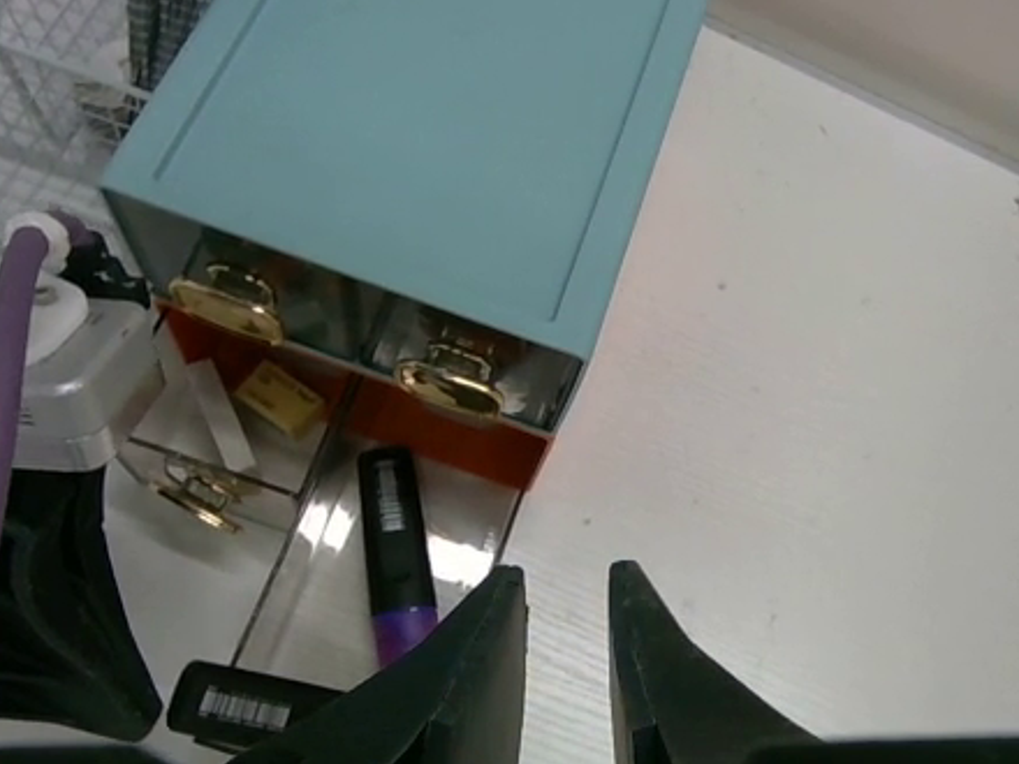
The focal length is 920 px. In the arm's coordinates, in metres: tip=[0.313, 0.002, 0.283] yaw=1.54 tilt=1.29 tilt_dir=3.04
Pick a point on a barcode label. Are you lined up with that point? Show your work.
Barcode label: pixel (228, 707)
Where the gripper would land if lowered straight down: (456, 751)
Error right in the picture ~ -0.081 m
Error up in the picture ~ 0.006 m
Picture right, in the arm's axes = (cos(yaw), sin(yaw)) = (cos(1.54), sin(1.54)) = (0.031, 1.000)
Picture up, in the arm's axes = (-sin(yaw), cos(yaw)) = (-1.000, 0.031)
Move = error right * picture right + error up * picture up = -0.081 * (0.031, 1.000) + 0.006 * (-1.000, 0.031) = (-0.009, -0.081) m
Goal = tip + move = (0.313, 0.002) + (-0.009, -0.081) = (0.304, -0.079) m
Distance to move = sqrt((-0.009)**2 + (-0.081)**2) = 0.081 m
Lined up (within 0.02 m)? 0.081 >= 0.02, so no
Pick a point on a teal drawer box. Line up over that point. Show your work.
Teal drawer box: pixel (387, 163)
Where the gripper would land if lowered straight down: (456, 751)
Error right in the picture ~ -0.042 m
Error up in the picture ~ 0.172 m
Picture right, in the arm's axes = (cos(yaw), sin(yaw)) = (cos(1.54), sin(1.54)) = (0.031, 1.000)
Picture up, in the arm's axes = (-sin(yaw), cos(yaw)) = (-1.000, 0.031)
Move = error right * picture right + error up * picture up = -0.042 * (0.031, 1.000) + 0.172 * (-1.000, 0.031) = (-0.173, -0.037) m
Goal = tip + move = (0.313, 0.002) + (-0.173, -0.037) = (0.140, -0.035) m
Distance to move = sqrt((-0.173)**2 + (-0.037)**2) = 0.177 m
Lined up before the move (within 0.02 m)? 0.177 >= 0.02, so no
